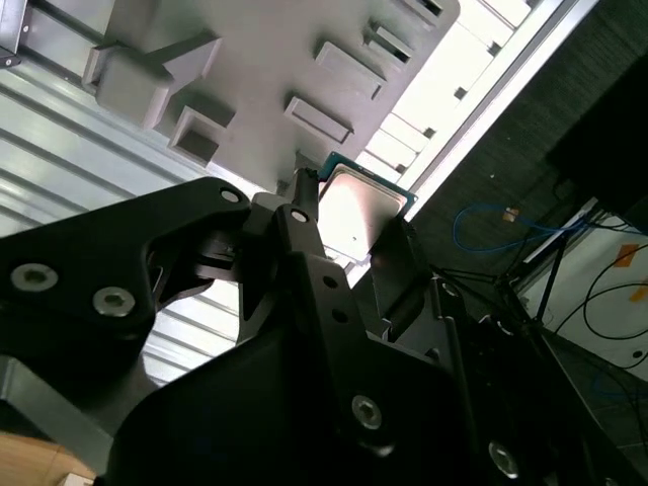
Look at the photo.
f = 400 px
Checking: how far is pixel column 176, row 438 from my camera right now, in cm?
about 5.4 centimetres
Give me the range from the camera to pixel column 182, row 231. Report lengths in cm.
about 9.1 centimetres
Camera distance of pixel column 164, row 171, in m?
about 0.367 metres
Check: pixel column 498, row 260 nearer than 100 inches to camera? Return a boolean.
true
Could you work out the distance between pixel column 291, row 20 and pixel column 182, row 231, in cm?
about 26.1 centimetres
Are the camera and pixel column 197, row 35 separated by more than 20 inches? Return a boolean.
false
